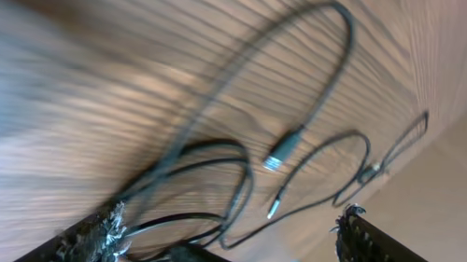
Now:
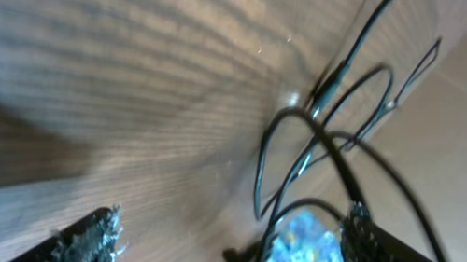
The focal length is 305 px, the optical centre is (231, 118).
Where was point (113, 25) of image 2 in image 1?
[97, 91]
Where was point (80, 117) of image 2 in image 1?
[71, 141]
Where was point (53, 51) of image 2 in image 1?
[60, 103]
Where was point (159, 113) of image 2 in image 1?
[127, 145]
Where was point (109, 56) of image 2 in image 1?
[94, 107]
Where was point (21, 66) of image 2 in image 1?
[41, 109]
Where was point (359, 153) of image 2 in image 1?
hidden
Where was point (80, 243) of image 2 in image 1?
on the gripper
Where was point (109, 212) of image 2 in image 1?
on the gripper
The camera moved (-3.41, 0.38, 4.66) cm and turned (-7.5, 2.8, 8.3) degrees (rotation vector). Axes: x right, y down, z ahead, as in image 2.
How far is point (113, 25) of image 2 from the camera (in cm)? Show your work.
In image 1: (97, 91)
Lens distortion: small
With the camera's turn undone = (97, 91) rotated by (7.5, -2.8, -8.3) degrees = (71, 71)
Parallax in y = 71 − 25 = 46 px
Pixels from centre = 71 − 118 = -47 px
Depth = (focal length × move down − pixels from centre × move ahead) ÷ parallax = (305 × 0.38 − (-47) × 4.66) ÷ 46 = (115.9 − (-219.02)) ÷ 46 = 334.92 ÷ 46 = 7.3 cm
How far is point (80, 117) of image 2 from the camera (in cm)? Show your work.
In image 1: (71, 141)
Lens distortion: small
With the camera's turn undone = (71, 141) rotated by (7.5, -2.8, -8.3) degrees = (55, 126)
Parallax in x = 55 − 80 = -25 px
Pixels from centre = 55 − 231 = -176 px
Depth = (focal length × move right − pixels from centre × move ahead) ÷ parallax = (305 × (-3.41) − (-176) × 4.66) ÷ (-25) = (-1040.05 − (-820.16)) ÷ (-25) = -219.89 ÷ (-25) = 8.8 cm
